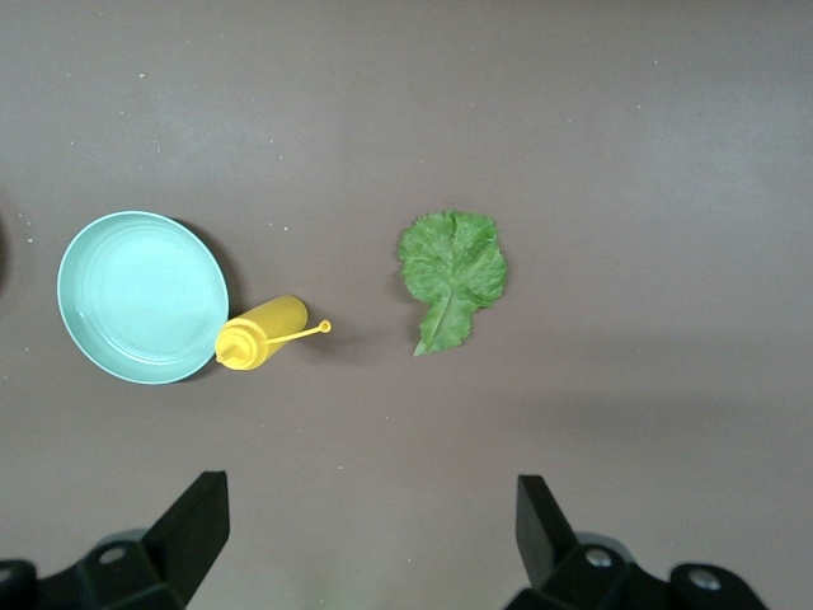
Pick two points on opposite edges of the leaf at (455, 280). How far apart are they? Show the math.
True size ≈ 14.2 cm
Opposite edges: (444, 213), (465, 338)
Apparent size = sqrt((465 - 444)^2 + (338 - 213)^2) = 127 px
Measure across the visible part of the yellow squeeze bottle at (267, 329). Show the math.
True size ≈ 4.5 cm
Opposite edges: (257, 308), (278, 350)
Apparent size = sqrt((278 - 257)^2 + (350 - 308)^2) = 47 px
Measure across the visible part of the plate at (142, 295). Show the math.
True size ≈ 19.7 cm
Opposite edges: (111, 373), (171, 220)
Apparent size = sqrt((171 - 111)^2 + (373 - 220)^2) = 164 px
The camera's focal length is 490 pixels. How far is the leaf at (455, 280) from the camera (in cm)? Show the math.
Depth = focal length * true size / apparent size = 490 * 14.2 / 127 = 54.8 cm
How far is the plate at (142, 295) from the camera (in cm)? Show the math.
Depth = focal length * true size / apparent size = 490 * 19.7 / 164 = 58.9 cm
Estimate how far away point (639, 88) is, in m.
0.509
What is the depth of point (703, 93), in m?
0.507
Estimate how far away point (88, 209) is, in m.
0.562
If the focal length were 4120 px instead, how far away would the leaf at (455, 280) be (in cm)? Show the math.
Depth = focal length * true size / apparent size = 4120 * 14.2 / 127 = 460.7 cm
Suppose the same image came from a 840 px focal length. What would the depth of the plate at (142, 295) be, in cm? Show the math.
Depth = focal length * true size / apparent size = 840 * 19.7 / 164 = 100.9 cm
